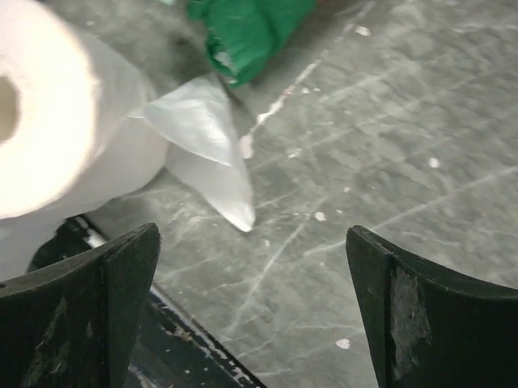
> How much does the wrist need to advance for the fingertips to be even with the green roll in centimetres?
10.5 cm
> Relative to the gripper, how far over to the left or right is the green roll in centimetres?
0.7 cm left
